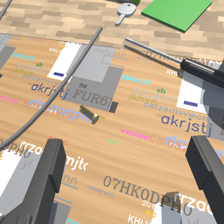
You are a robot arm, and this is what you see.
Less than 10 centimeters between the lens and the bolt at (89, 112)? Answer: no
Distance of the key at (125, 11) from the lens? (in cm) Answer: 28.3 centimeters
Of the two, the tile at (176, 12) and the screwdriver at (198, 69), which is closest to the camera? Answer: the screwdriver
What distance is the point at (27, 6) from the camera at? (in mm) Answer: 320 millimeters
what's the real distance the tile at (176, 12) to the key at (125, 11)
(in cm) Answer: 7.3 centimeters
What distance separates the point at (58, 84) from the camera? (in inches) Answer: 9.4 inches
